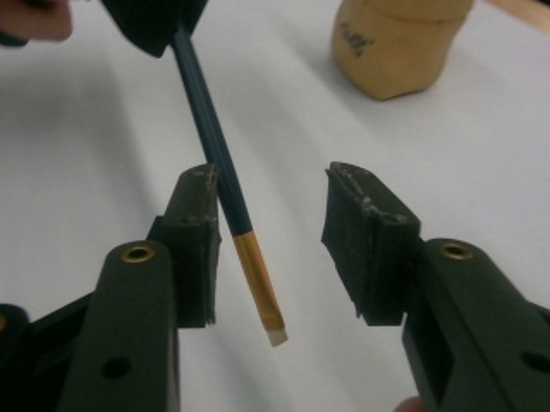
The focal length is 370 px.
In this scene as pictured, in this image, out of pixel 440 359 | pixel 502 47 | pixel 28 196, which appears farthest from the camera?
pixel 502 47

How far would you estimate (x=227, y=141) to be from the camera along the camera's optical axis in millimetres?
233

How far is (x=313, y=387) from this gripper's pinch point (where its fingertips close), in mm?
76

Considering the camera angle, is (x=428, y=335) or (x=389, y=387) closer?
(x=428, y=335)

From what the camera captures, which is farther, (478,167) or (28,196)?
(478,167)

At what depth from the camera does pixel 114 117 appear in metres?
0.241

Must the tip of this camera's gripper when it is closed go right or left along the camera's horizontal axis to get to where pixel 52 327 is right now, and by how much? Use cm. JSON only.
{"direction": "left", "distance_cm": 3.8}

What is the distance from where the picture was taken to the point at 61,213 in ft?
0.627

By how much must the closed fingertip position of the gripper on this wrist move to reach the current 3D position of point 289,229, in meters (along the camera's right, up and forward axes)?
(0.007, -0.006, 0.083)

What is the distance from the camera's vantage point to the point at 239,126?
0.243 metres

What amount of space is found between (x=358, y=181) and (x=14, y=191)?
0.644 ft

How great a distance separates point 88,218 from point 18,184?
2.09 inches

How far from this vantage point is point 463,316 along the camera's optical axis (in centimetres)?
6.0

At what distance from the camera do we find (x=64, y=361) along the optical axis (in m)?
0.060

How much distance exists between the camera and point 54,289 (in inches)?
6.51

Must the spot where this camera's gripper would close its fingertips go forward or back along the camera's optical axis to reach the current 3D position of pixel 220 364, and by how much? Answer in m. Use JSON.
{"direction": "forward", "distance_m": 0.038}

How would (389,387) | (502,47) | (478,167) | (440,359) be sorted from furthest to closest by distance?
(502,47) > (478,167) > (389,387) > (440,359)

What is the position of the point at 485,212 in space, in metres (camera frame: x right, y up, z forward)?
(0.114, -0.003, 0.212)

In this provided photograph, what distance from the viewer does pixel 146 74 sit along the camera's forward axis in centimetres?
27.2

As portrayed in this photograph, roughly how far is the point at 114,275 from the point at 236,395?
103mm

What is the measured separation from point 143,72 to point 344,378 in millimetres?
244

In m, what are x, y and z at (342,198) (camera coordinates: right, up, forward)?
(0.016, 0.002, 0.092)

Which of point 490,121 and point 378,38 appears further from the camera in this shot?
point 490,121

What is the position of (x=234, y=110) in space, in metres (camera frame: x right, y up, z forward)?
(-0.028, 0.065, 0.252)

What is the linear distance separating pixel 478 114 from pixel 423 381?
0.243m

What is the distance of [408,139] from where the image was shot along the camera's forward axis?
0.803 feet

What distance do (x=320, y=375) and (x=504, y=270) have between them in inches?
4.20
